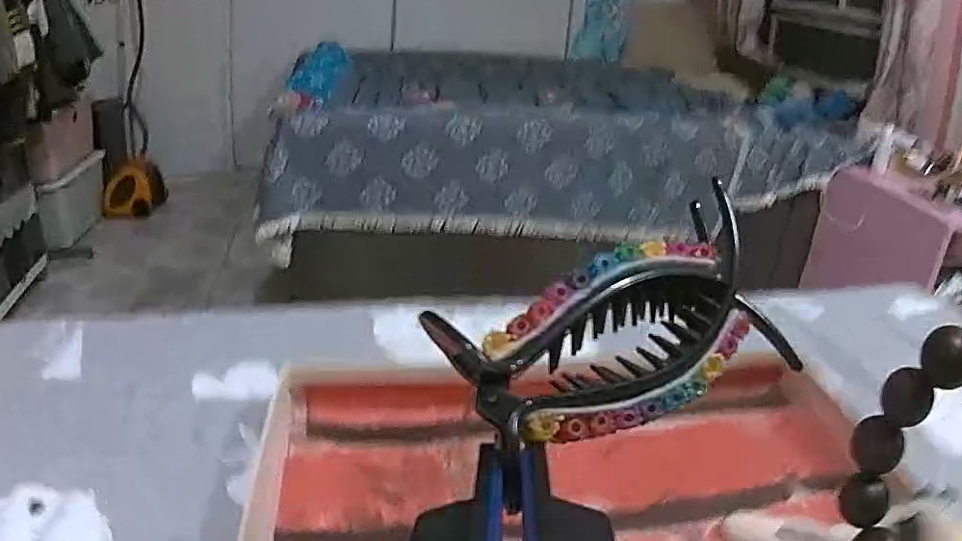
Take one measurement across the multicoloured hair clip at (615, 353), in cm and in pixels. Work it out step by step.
Actual span ≈ 3.6 cm
Endpoints: (578, 269), (646, 422)
Span in pixels = √((646 - 578)² + (422 - 269)²) = 167 px
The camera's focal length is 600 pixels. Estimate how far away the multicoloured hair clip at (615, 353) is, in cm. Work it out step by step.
Depth = focal length × actual span / span in pixels = 600 × 3.6 / 167 = 12.9 cm
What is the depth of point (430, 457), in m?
0.313
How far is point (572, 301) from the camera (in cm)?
12.4
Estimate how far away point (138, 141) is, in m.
2.613
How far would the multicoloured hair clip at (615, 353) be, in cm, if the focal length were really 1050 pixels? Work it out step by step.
Depth = focal length × actual span / span in pixels = 1050 × 3.6 / 167 = 22.6 cm
